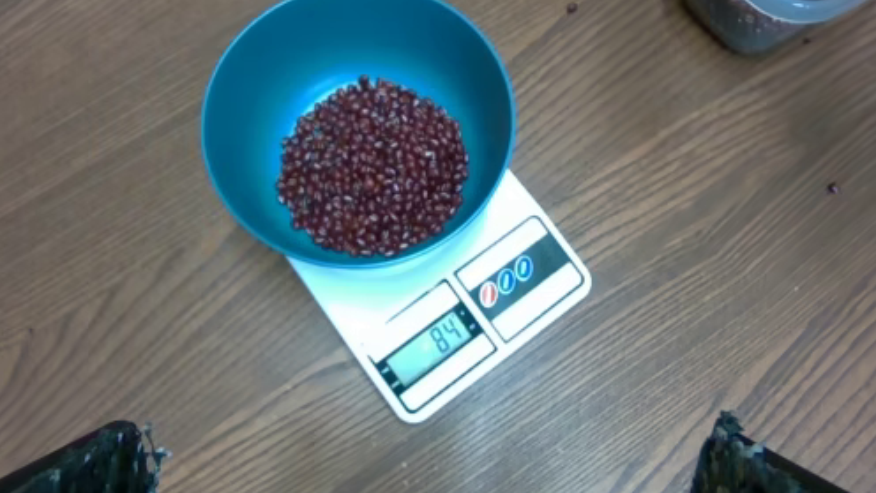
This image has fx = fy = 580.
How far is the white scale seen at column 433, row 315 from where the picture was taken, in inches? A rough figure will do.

about 14 in

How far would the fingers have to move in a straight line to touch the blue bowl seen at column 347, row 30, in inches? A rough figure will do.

about 12 in

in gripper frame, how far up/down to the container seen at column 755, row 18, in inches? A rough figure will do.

up by 2 in

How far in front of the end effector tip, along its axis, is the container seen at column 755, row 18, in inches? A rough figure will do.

about 14 in

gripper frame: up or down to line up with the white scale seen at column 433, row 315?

down

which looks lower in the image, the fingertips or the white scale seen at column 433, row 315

the fingertips

